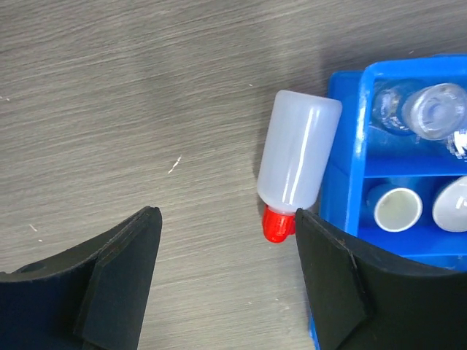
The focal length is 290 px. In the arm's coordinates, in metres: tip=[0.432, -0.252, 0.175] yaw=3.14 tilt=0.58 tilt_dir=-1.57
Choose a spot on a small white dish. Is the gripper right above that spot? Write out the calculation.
Small white dish: at (449, 205)
Going straight down, the gripper lands at: (229, 149)
Gap right in the picture ≈ 0.229 m
Gap up in the picture ≈ -0.054 m
Picture right, in the arm's axes = (cos(yaw), sin(yaw)) = (cos(3.14), sin(3.14)) = (-1.000, 0.002)
Picture up, in the arm's axes = (-sin(yaw), cos(yaw)) = (-0.002, -1.000)
Move = gap right × picture right + gap up × picture up = 0.229 × (-1.000, 0.002) + (-0.054) × (-0.002, -1.000) = (-0.229, 0.054) m
Target = tip + move = (0.432, -0.252) + (-0.229, 0.054) = (0.203, -0.198) m
Length of the move = √((-0.229)² + 0.054²) = 0.235 m
Lined up (within 0.02 m)? 0.235 ≥ 0.02, so no
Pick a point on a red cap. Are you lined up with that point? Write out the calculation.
Red cap: at (278, 225)
Going straight down, the gripper lands at: (229, 149)
Gap right in the picture ≈ 0.049 m
Gap up in the picture ≈ -0.068 m
Picture right, in the arm's axes = (cos(yaw), sin(yaw)) = (cos(3.14), sin(3.14)) = (-1.000, 0.002)
Picture up, in the arm's axes = (-sin(yaw), cos(yaw)) = (-0.002, -1.000)
Move = gap right × picture right + gap up × picture up = 0.049 × (-1.000, 0.002) + (-0.068) × (-0.002, -1.000) = (-0.049, 0.068) m
Target = tip + move = (0.432, -0.252) + (-0.049, 0.068) = (0.383, -0.184) m
Length of the move = √((-0.049)² + 0.068²) = 0.084 m
Lined up (within 0.02 m)? 0.084 ≥ 0.02, so no
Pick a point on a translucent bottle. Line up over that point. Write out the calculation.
Translucent bottle: at (303, 122)
Going straight down, the gripper lands at: (229, 149)
Gap right in the picture ≈ 0.063 m
Gap up in the picture ≈ 0.035 m
Picture right, in the arm's axes = (cos(yaw), sin(yaw)) = (cos(3.14), sin(3.14)) = (-1.000, 0.002)
Picture up, in the arm's axes = (-sin(yaw), cos(yaw)) = (-0.002, -1.000)
Move = gap right × picture right + gap up × picture up = 0.063 × (-1.000, 0.002) + 0.035 × (-0.002, -1.000) = (-0.063, -0.035) m
Target = tip + move = (0.432, -0.252) + (-0.063, -0.035) = (0.369, -0.287) m
Length of the move = √((-0.063)² + (-0.035)²) = 0.072 m
Already lined up (within 0.02 m)? 0.072 ≥ 0.02, so no
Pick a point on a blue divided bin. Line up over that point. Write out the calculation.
Blue divided bin: at (422, 167)
Going straight down, the gripper lands at: (229, 149)
Gap right in the picture ≈ 0.178 m
Gap up in the picture ≈ -0.007 m
Picture right, in the arm's axes = (cos(yaw), sin(yaw)) = (cos(3.14), sin(3.14)) = (-1.000, 0.002)
Picture up, in the arm's axes = (-sin(yaw), cos(yaw)) = (-0.002, -1.000)
Move = gap right × picture right + gap up × picture up = 0.178 × (-1.000, 0.002) + (-0.007) × (-0.002, -1.000) = (-0.178, 0.007) m
Target = tip + move = (0.432, -0.252) + (-0.178, 0.007) = (0.254, -0.245) m
Length of the move = √((-0.178)² + 0.007²) = 0.178 m
Already lined up (within 0.02 m)? 0.178 ≥ 0.02, so no
